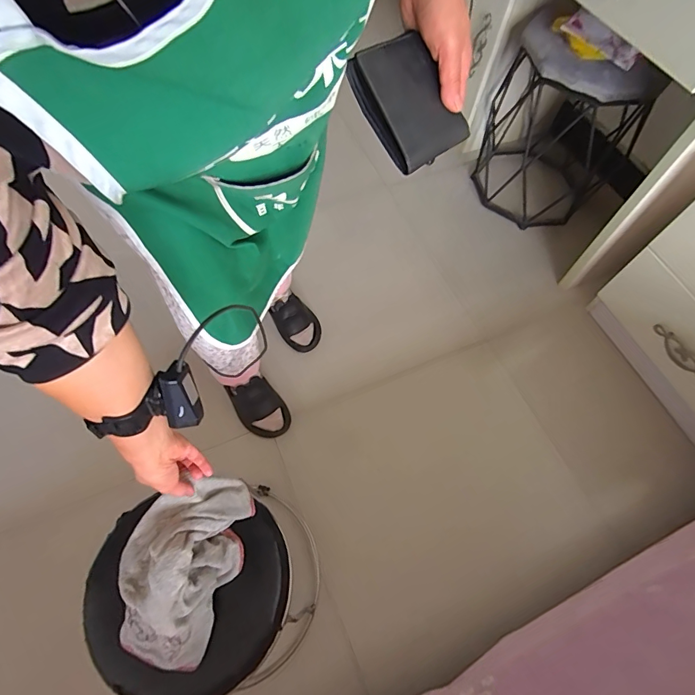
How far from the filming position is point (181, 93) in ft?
0.669

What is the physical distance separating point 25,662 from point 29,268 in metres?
0.895

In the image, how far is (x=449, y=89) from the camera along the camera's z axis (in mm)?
409

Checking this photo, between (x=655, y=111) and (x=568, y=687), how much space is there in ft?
4.154

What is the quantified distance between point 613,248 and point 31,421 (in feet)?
4.973

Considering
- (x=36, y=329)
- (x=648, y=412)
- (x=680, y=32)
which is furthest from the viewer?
(x=648, y=412)

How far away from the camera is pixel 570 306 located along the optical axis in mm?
1126

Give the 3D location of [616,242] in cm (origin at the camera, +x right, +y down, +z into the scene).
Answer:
(66.4, -25.8, 103.8)

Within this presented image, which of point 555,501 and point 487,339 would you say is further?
point 487,339

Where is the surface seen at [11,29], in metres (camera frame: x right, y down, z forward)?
(-0.114, -0.108, 0.142)

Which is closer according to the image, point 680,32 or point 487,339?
point 680,32

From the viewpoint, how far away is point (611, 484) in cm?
92.2

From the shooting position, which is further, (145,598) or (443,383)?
(443,383)

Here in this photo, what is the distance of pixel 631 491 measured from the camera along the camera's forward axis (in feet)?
2.986

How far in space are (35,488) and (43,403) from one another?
0.226 m

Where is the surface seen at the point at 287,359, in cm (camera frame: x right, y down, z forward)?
(-15.9, 3.2, 111.8)

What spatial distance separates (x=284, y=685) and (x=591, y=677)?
55.0 cm

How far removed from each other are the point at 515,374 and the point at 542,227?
0.491 meters

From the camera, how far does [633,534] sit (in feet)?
2.806

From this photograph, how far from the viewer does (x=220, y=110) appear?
0.753 ft

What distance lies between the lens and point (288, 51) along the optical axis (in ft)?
0.739

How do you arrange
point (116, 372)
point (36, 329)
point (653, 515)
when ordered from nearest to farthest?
point (36, 329), point (116, 372), point (653, 515)

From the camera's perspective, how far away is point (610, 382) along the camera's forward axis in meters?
1.045
